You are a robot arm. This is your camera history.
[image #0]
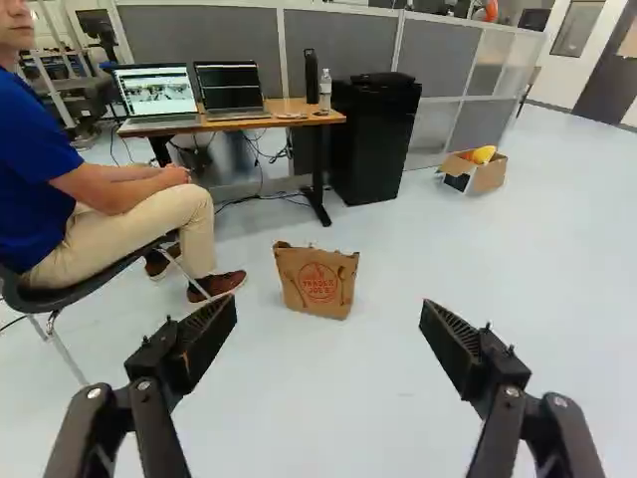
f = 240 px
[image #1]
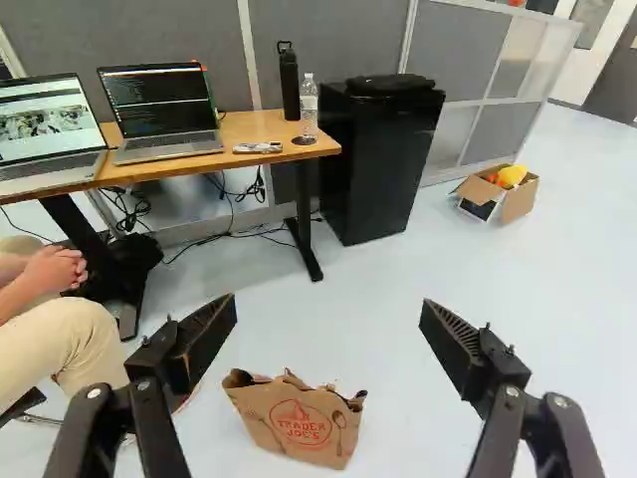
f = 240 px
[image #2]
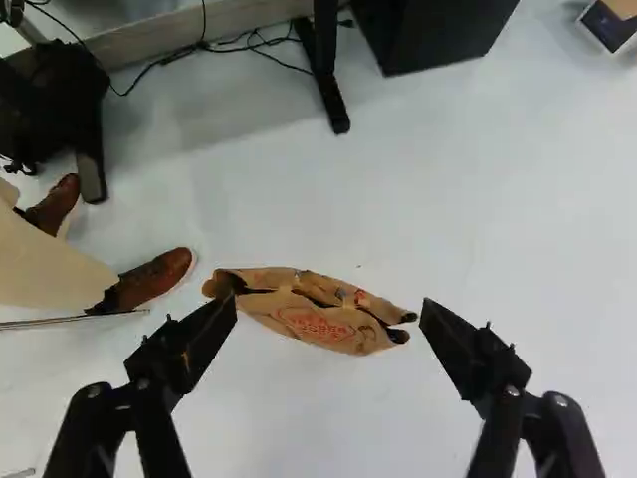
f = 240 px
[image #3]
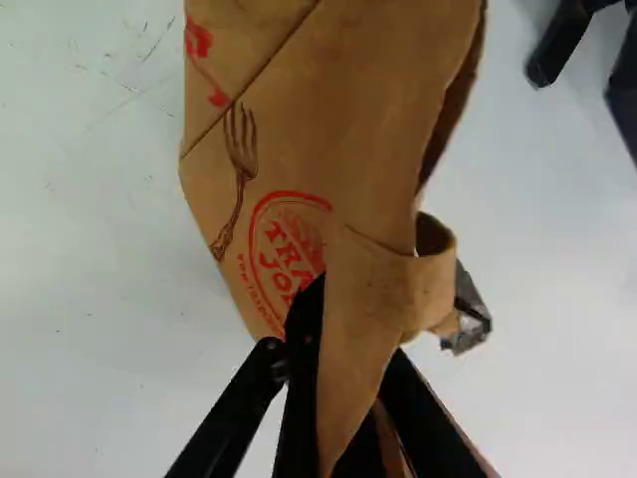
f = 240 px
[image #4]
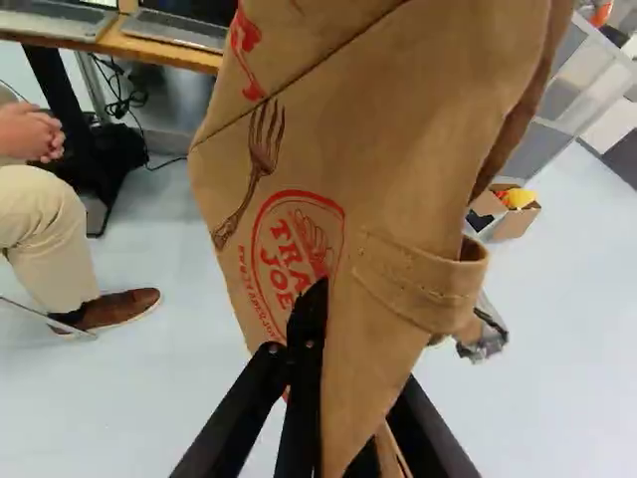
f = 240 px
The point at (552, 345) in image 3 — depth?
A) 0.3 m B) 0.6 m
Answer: B)
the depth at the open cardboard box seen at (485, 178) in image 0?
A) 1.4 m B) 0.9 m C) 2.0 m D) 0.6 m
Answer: C)
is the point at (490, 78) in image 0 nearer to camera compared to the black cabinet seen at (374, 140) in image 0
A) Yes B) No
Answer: B)
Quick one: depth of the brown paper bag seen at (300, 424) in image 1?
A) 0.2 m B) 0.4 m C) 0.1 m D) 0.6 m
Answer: D)
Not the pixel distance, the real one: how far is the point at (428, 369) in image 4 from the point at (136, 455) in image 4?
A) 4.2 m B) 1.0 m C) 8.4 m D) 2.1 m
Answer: B)
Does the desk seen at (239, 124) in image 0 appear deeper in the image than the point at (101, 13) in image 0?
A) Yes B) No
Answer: B)
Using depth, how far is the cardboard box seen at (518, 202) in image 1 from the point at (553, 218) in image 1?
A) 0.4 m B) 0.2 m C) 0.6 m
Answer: A)
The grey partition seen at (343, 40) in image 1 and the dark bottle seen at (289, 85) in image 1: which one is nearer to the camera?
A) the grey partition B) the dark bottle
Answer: B)
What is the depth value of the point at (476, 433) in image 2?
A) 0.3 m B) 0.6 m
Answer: B)
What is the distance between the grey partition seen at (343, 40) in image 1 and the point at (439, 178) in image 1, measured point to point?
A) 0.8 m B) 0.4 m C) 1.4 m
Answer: C)
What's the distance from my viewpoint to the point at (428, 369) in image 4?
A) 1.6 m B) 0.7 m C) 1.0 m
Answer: C)
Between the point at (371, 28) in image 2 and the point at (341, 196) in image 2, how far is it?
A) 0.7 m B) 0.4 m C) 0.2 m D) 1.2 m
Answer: A)
